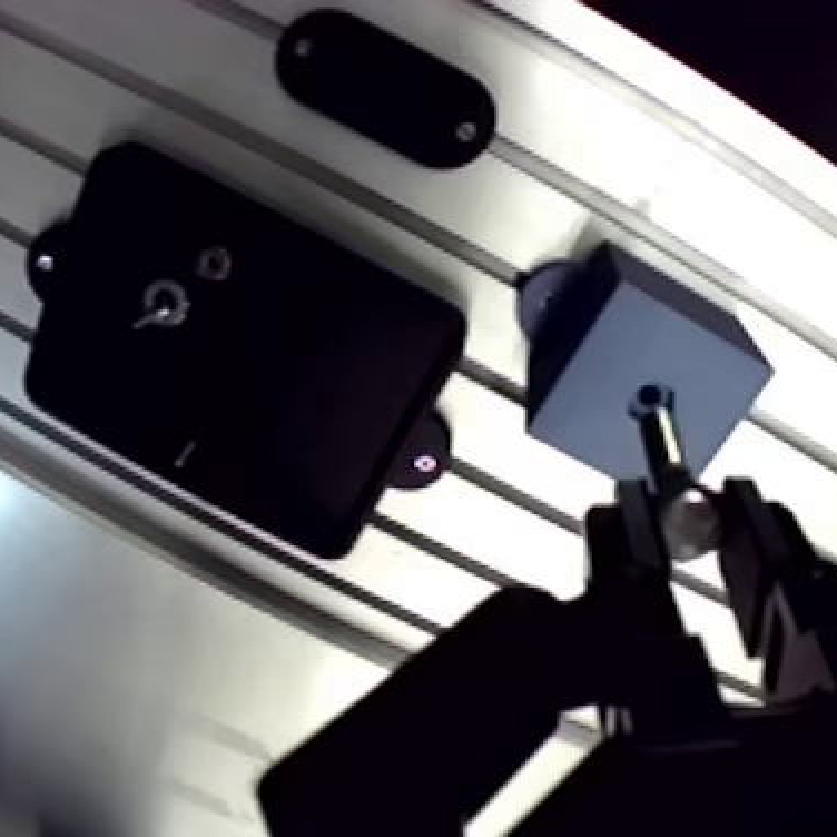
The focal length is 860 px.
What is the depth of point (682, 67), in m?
0.347
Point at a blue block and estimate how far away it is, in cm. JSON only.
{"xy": [631, 335], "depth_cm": 32.7}
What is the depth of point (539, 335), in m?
0.388
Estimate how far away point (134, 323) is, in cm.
38.9
